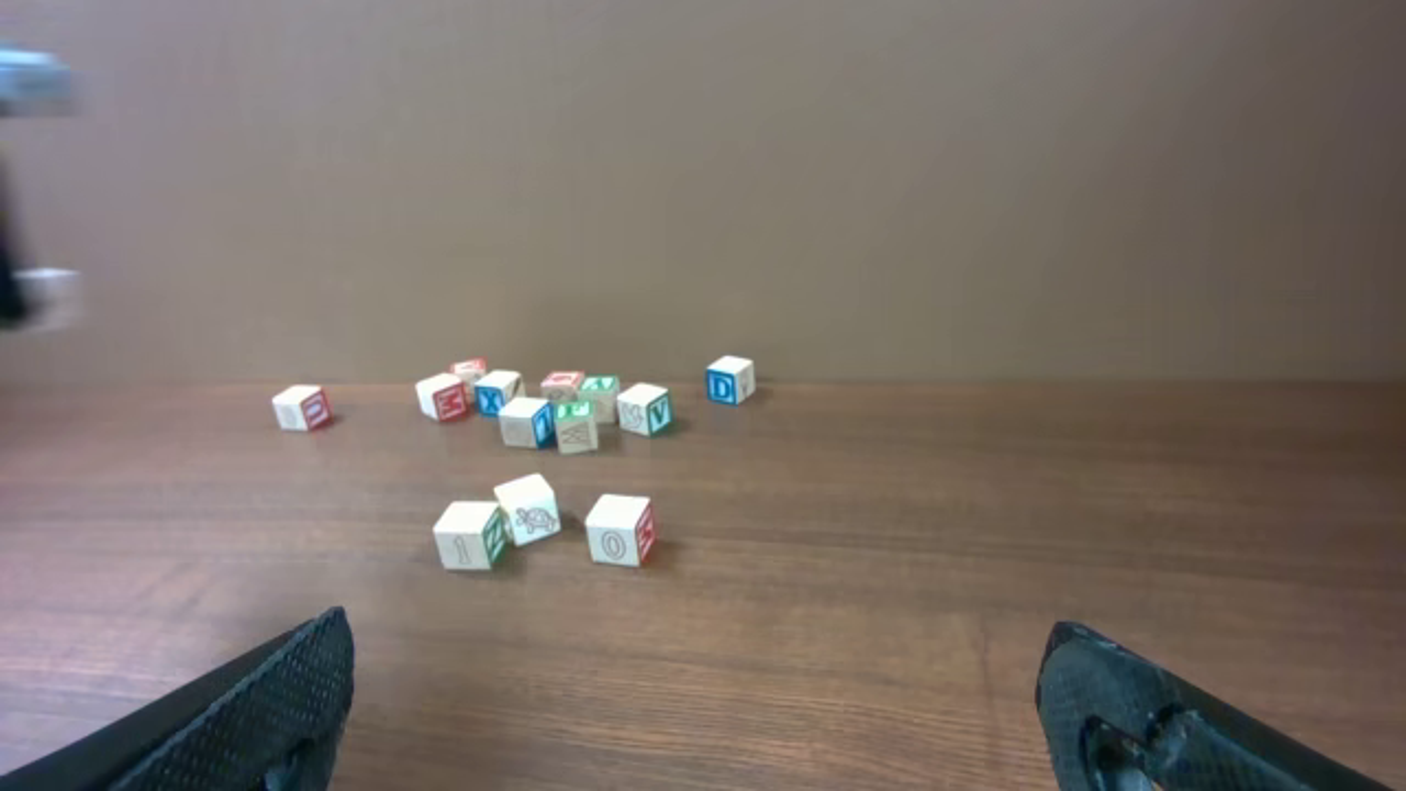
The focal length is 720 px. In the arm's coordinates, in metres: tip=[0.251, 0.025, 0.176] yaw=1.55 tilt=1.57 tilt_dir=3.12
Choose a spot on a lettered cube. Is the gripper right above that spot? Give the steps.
Lettered cube: at (523, 495)
Where the gripper would land: below the image
Gap right in the image ≈ -0.120 m
Gap up in the image ≈ 0.301 m
Image right, in the arm's axes = (cos(yaw), sin(yaw)) = (cos(1.55), sin(1.55)) = (0.021, 1.000)
Image up, in the arm's axes = (-sin(yaw), cos(yaw)) = (-1.000, 0.021)
Move = gap right × image right + gap up × image up = -0.120 × (0.021, 1.000) + 0.301 × (-1.000, 0.021) = (-0.304, -0.114) m
New position = tip + move = (0.251, 0.025) + (-0.304, -0.114) = (-0.053, -0.089) m
Length of the move = √((-0.304)² + (-0.114)²) = 0.325 m
Lined up (within 0.02 m)? 0.325 ≥ 0.02, so no
